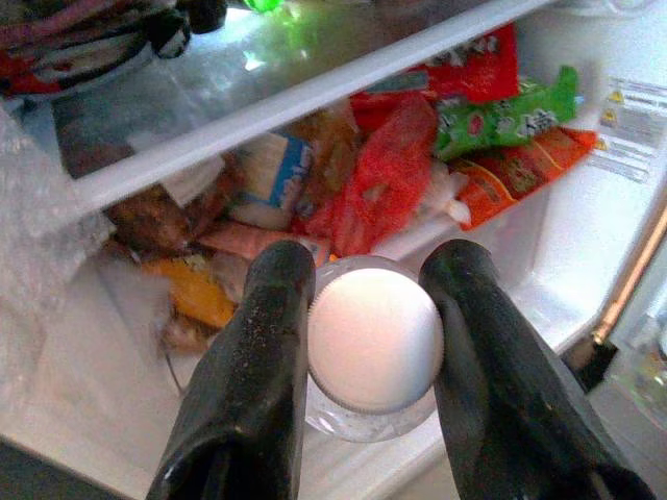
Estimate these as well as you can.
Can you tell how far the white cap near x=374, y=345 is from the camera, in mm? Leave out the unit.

83

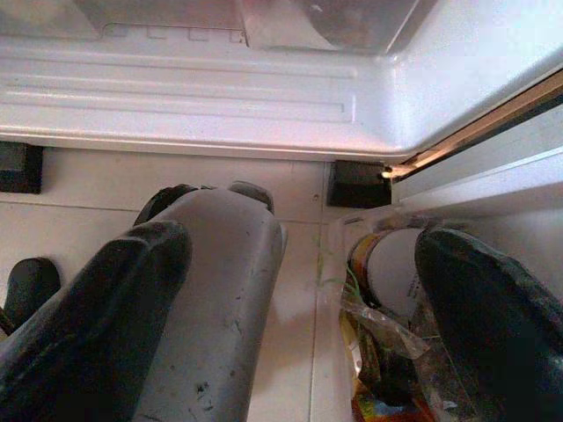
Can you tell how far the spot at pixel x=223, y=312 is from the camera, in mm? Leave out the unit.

110

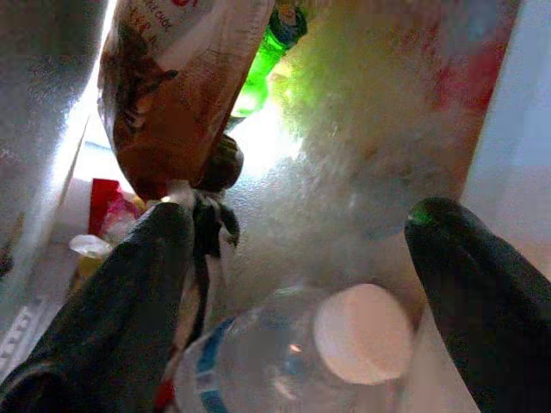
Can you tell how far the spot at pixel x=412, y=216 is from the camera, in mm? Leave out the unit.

102

